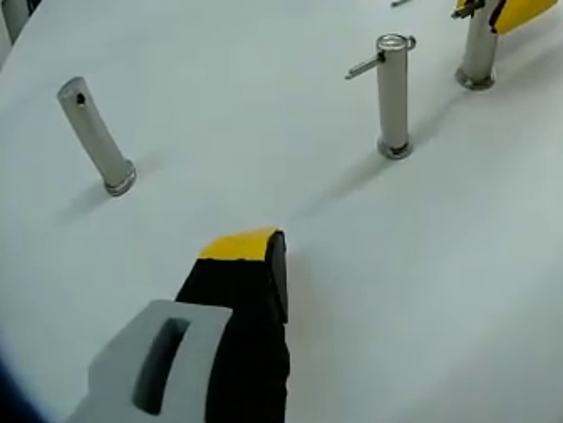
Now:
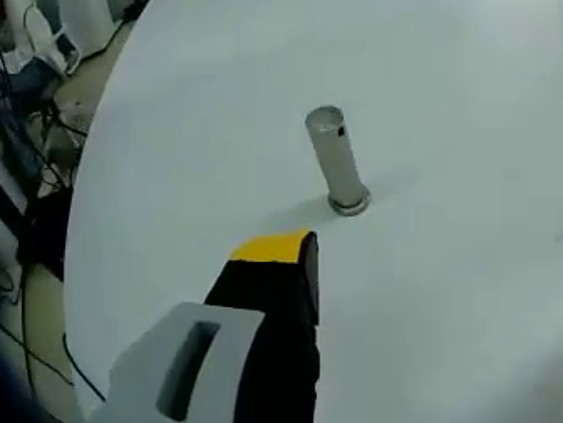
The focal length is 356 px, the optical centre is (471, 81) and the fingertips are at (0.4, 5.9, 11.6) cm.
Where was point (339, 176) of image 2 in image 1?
[98, 150]
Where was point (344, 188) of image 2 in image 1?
[107, 164]
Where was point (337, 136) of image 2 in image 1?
[79, 103]
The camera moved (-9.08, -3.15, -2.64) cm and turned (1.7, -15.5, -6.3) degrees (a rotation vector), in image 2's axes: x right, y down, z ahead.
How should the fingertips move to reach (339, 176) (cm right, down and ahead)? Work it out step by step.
Match in image 1: (98, 150)
Lens distortion: too large to triangulate
Depth ~ 17.4 cm
Right of the camera ~ -6.9 cm
Down from the camera ~ 5.0 cm
Offset = (right, down, depth) - fingertips = (-6.9, 5.0, 17.4) - (0.4, 5.9, 11.6) = (-7.3, -0.9, 5.8) cm
Between the fingers? no
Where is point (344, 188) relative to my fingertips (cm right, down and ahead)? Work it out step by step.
Match in image 1: (107, 164)
Lens distortion: too large to triangulate
Depth ~ 17.9 cm
Right of the camera ~ -6.9 cm
Down from the camera ~ 5.8 cm
Offset = (right, down, depth) - fingertips = (-6.9, 5.8, 17.9) - (0.4, 5.9, 11.6) = (-7.3, -0.1, 6.3) cm
Between the fingers? no
